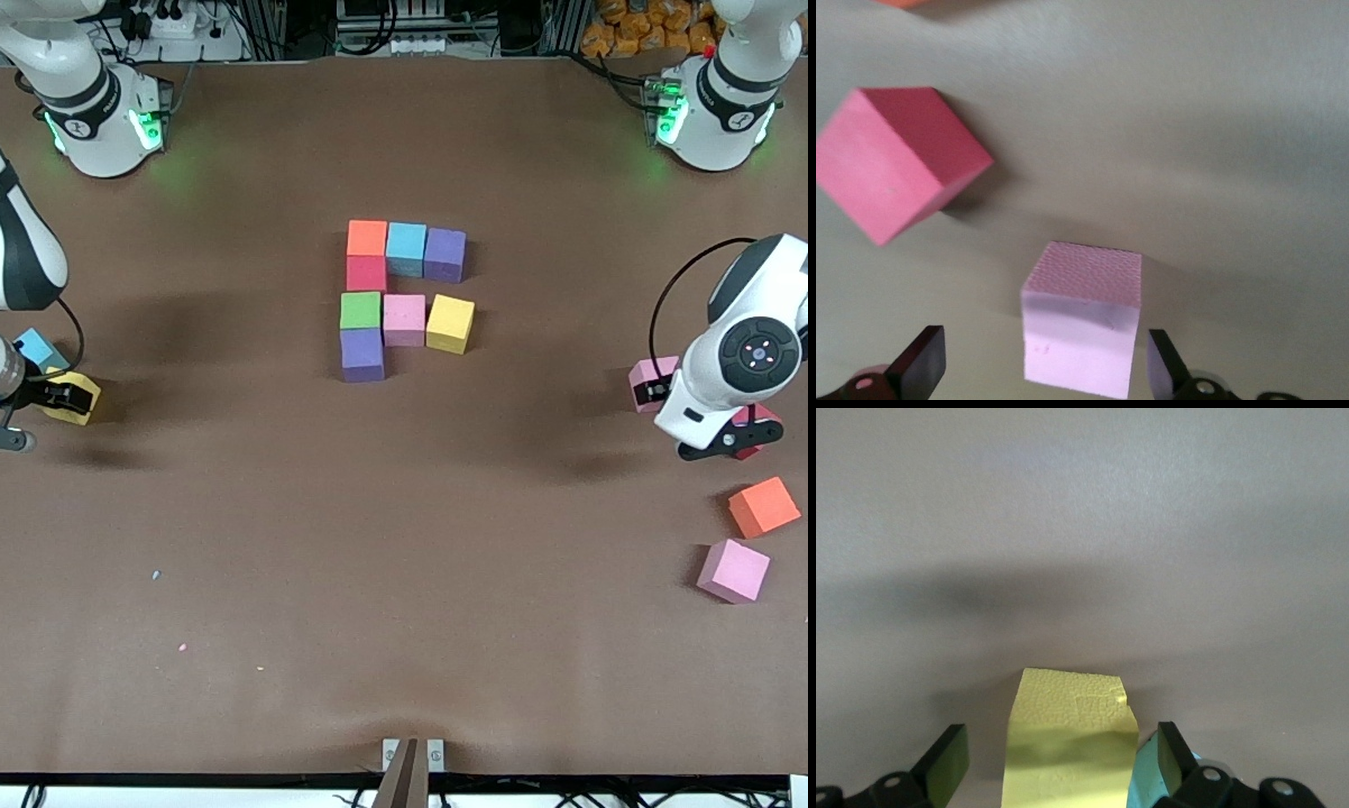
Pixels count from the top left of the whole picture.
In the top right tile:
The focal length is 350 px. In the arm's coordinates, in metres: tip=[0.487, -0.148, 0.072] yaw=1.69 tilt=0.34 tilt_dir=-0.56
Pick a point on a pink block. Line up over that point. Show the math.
Pink block: pixel (1083, 332)
Going straight down, the gripper lands at: (1054, 324)
Offset right in the picture ≈ 0.015 m
Offset up in the picture ≈ -0.004 m
Picture right, in the arm's axes = (cos(yaw), sin(yaw)) = (cos(1.69), sin(1.69)) = (-0.119, 0.993)
Picture up, in the arm's axes = (-sin(yaw), cos(yaw)) = (-0.993, -0.119)
Move = offset right × picture right + offset up × picture up = 0.015 × (-0.119, 0.993) + (-0.004) × (-0.993, -0.119) = (0.002, 0.015) m
Goal = tip + move = (0.487, -0.148) + (0.002, 0.015) = (0.489, -0.133) m
Distance to move = √(0.002² + 0.015²) = 0.015 m
Already lined up (within 0.02 m)? 0.015 < 0.02, so yes
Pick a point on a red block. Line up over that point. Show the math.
Red block: pixel (893, 160)
Going straight down, the gripper lands at: (1054, 324)
Offset right in the picture ≈ -0.078 m
Offset up in the picture ≈ 0.084 m
Picture right, in the arm's axes = (cos(yaw), sin(yaw)) = (cos(1.69), sin(1.69)) = (-0.119, 0.993)
Picture up, in the arm's axes = (-sin(yaw), cos(yaw)) = (-0.993, -0.119)
Move = offset right × picture right + offset up × picture up = -0.078 × (-0.119, 0.993) + 0.084 × (-0.993, -0.119) = (-0.074, -0.087) m
Goal = tip + move = (0.487, -0.148) + (-0.074, -0.087) = (0.413, -0.235) m
Distance to move = √((-0.074)² + (-0.087)²) = 0.114 m
Already lined up (within 0.02 m)? 0.114 ≥ 0.02, so no
